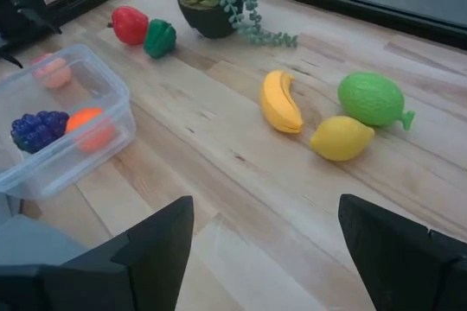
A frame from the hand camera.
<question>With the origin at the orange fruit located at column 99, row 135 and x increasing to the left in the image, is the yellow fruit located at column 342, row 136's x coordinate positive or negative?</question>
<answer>negative</answer>
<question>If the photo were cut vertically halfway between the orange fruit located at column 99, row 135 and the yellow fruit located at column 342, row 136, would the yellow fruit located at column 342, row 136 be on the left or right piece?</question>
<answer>right</answer>
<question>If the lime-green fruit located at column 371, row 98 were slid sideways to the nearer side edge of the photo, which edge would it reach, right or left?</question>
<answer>right</answer>
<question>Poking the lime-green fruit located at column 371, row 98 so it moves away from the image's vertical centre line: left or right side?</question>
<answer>left</answer>
